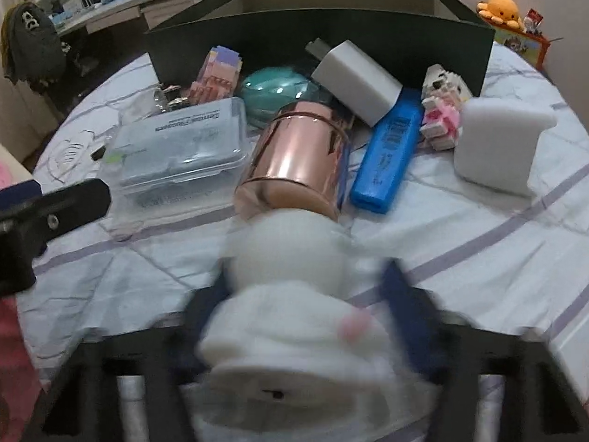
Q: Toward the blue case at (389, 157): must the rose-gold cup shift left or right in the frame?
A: right
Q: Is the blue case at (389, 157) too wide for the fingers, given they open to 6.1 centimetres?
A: no
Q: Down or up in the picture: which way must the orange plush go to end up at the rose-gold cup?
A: down
